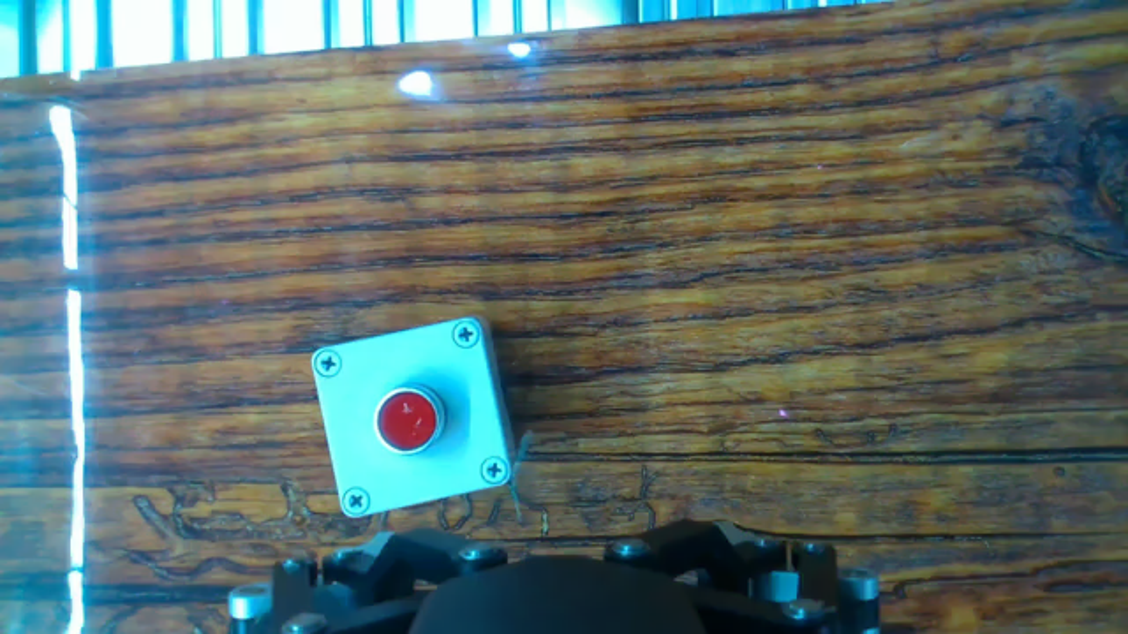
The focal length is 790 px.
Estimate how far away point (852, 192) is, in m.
0.41
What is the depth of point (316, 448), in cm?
40.7
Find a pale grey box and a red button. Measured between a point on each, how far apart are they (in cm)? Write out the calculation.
Pale grey box: pixel (462, 381), depth ≈ 32.9 cm
Red button: pixel (406, 420), depth ≈ 31.5 cm
Offset across the image ≈ 2.5 cm
Depth offset = 32.9 − 31.5 = 1.4 cm
Distance = √(offset across the image² + depth offset²) = √(2.5² + 1.4²) = 2.9 cm
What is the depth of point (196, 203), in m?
0.41
